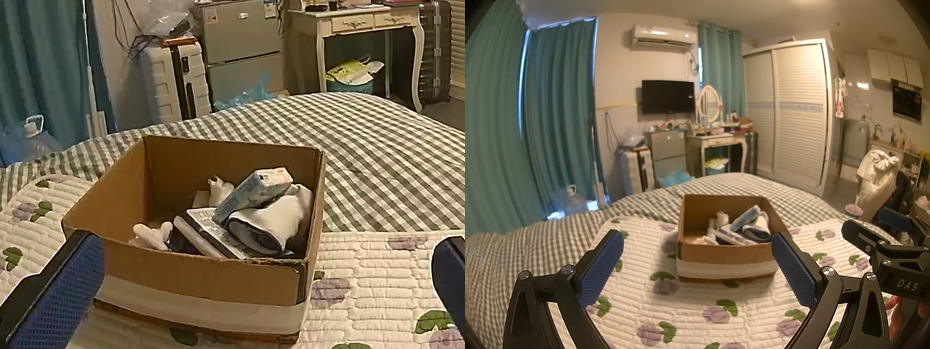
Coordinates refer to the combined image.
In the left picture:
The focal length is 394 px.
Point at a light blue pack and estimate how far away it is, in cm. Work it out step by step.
Pixel: (252, 191)
Edge pixels: (214, 210), (288, 173)
Span in pixels = √((288 - 214)² + (210 - 173)²) = 83 px
True span ≈ 8.3 cm
Distance = focal length × true span / span in pixels = 394 × 8.3 / 83 = 39.4 cm
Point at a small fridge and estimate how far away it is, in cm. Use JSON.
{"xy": [245, 44], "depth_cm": 198.5}
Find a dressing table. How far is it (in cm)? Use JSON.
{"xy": [360, 25], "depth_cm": 212.5}
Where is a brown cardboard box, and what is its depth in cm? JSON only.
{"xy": [202, 274], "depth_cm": 28.1}
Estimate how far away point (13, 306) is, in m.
0.067
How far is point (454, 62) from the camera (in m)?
2.587
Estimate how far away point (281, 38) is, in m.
2.179
